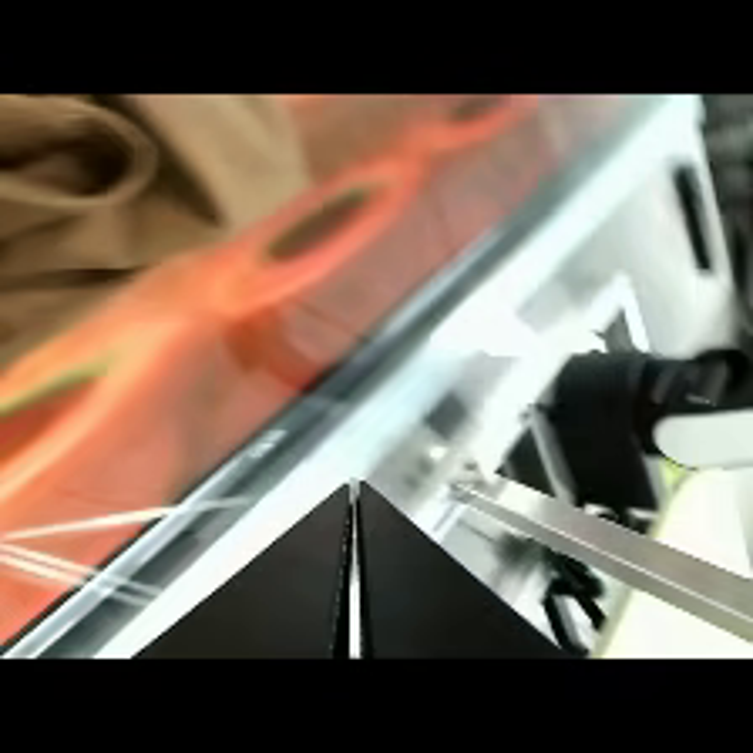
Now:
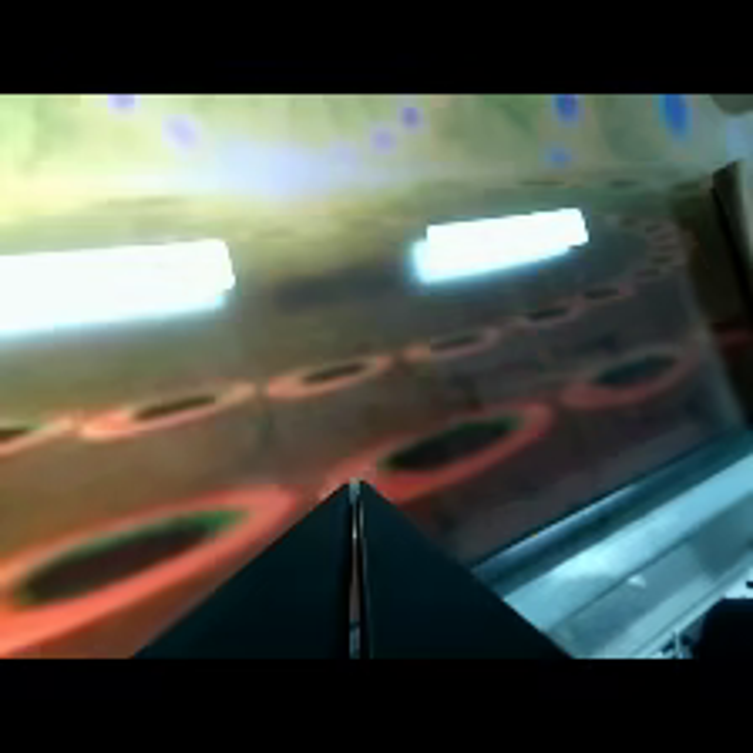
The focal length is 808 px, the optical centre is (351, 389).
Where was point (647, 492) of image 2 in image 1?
[495, 259]
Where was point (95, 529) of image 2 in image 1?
out of view
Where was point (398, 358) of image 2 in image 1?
hidden
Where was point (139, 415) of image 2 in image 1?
out of view
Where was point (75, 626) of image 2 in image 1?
out of view
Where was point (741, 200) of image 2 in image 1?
out of view
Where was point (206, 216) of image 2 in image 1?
out of view
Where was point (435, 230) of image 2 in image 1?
out of view
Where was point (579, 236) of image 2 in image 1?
out of view
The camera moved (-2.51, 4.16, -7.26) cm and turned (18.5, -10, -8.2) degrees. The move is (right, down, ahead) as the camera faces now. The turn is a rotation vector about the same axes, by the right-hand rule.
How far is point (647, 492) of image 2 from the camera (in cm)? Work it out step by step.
Same point in image 1: (495, 259)
Lens distortion: small
With the camera's turn undone = (495, 259) rotated by (-18.5, 10, 8.2) degrees = (648, 556)
Disparity in y = 556 - 492 = 64 px
Pixels from centre = 556 - 389 = 167 px
Depth = (focal length · move down - pixels from centre · move ahead) / disparity = (808 · 4.16 - 167 · (-7.26)) / 64 = (3361.28 - (-1212.42)) / 64 = 4573.7 / 64 = 71.5 cm
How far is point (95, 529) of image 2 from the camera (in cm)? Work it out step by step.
Same point in image 1: out of view, so can't triangulate
Depth ≈ 41.9 cm
